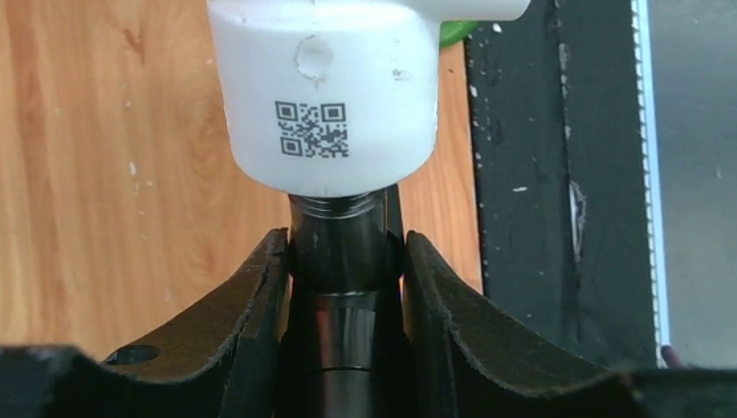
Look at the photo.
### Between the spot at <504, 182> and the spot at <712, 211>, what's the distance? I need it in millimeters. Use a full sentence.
The actual distance between the spot at <504, 182> and the spot at <712, 211> is close to 156 millimeters.

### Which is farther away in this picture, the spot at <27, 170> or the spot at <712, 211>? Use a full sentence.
Of the spot at <27, 170> and the spot at <712, 211>, the camera is farther from the spot at <712, 211>.

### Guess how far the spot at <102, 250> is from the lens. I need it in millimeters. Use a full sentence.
The scene depth at the spot at <102, 250> is 337 millimeters.

